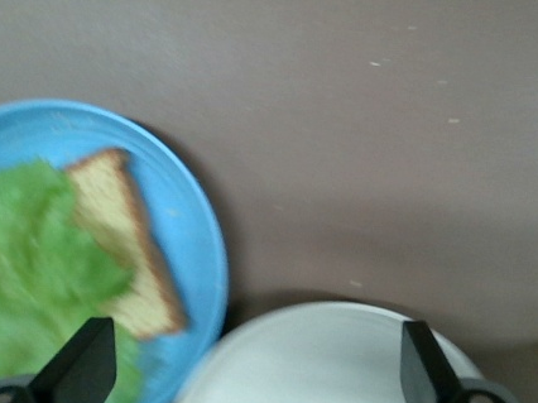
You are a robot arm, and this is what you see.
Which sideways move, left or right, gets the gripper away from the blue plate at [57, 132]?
right

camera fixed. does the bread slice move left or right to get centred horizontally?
right

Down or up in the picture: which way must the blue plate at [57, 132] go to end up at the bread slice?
down

